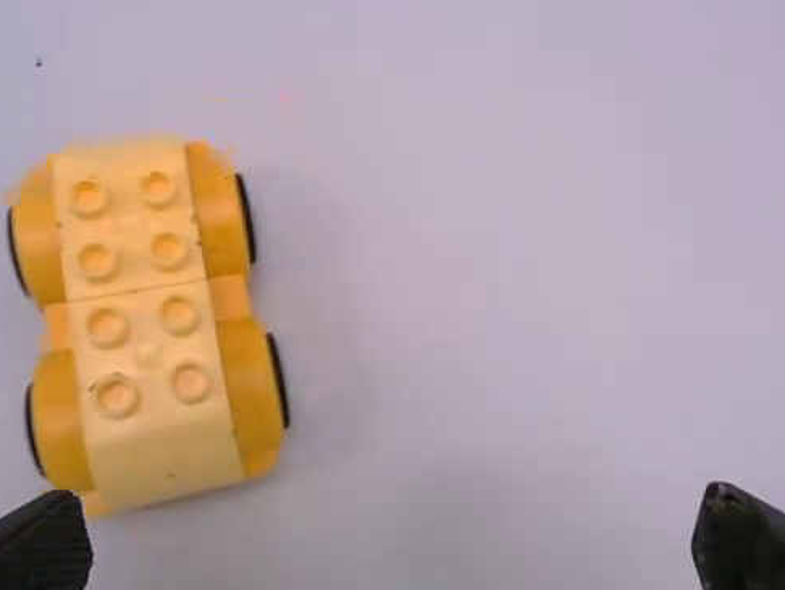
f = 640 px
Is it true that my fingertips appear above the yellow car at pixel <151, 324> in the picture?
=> No.
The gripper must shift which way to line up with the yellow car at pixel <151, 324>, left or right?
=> The yellow car at pixel <151, 324> lies to the gripper's left.
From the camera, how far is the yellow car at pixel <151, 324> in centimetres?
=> Seen from the camera, the yellow car at pixel <151, 324> lies at a depth of 14.4 cm.
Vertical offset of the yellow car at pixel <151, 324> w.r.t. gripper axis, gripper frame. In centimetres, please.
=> The TCP, moving up or down in the tool frame to center on the yellow car at pixel <151, 324>, needs to go 0.3 cm up.
